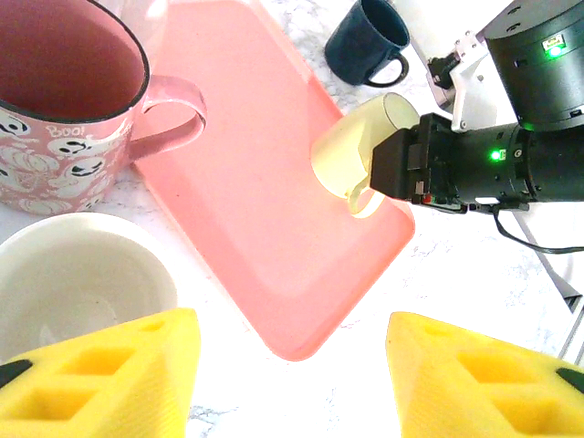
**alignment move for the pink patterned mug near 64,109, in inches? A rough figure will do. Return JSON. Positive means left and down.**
{"left_in": 7, "down_in": -1}

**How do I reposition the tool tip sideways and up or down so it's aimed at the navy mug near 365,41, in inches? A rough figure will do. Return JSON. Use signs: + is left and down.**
{"left_in": -3, "down_in": -2}

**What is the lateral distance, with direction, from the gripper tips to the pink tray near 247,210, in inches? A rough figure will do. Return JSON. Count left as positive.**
{"left_in": 2}

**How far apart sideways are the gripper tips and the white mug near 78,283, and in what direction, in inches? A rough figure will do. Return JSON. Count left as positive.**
{"left_in": 5}

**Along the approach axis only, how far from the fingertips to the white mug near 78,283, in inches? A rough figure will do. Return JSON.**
{"result_in": 4}

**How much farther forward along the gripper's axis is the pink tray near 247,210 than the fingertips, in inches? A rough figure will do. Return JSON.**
{"result_in": 9}

